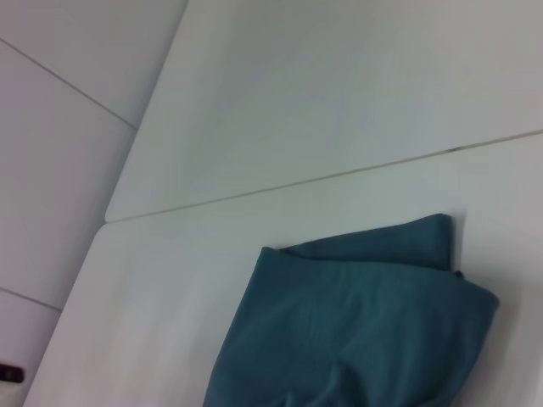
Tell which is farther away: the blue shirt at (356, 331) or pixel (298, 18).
Pixel (298, 18).

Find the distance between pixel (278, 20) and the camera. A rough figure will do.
85 cm.

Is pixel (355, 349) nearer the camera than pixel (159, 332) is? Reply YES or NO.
YES.

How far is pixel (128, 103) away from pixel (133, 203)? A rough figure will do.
27 cm.

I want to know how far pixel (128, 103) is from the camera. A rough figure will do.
109 cm.

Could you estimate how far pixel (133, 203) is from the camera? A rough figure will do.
92 cm.

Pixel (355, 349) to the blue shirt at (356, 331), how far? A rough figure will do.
2 cm.

